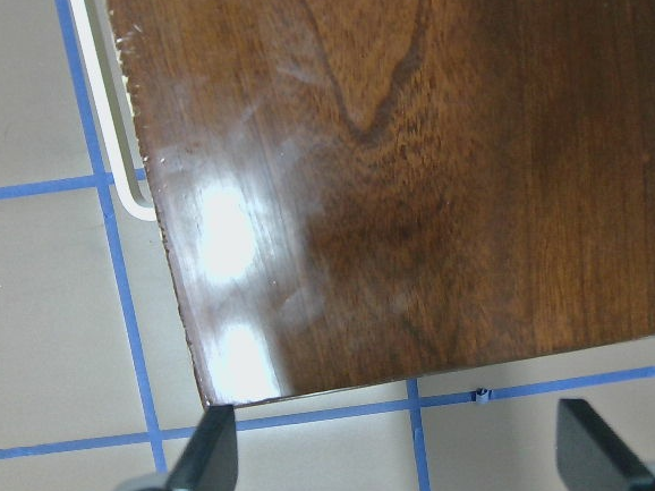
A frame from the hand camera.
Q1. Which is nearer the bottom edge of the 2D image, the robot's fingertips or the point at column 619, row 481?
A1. the point at column 619, row 481

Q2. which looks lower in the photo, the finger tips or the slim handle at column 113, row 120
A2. the finger tips

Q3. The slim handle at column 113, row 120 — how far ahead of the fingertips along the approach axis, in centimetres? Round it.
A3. around 14 centimetres

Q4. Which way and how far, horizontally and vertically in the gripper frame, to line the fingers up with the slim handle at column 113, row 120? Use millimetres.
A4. left: 143 millimetres, up: 99 millimetres

